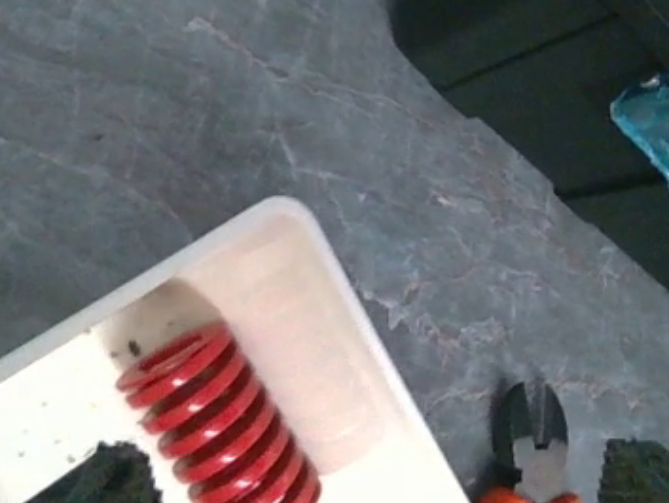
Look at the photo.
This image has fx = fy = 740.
Relative to the camera, the spot at (554,169) sits at a depth of 28 cm.
The distance between the lens and the spot at (618,63) is 21 cm.
Checking the spot at (69,80) against the spot at (461,219), the one with less depth is the spot at (69,80).
The distance between the lens and the spot at (541,304) is 28 cm.
Between the spot at (283,344) and the spot at (614,342), the distance is 17 cm.
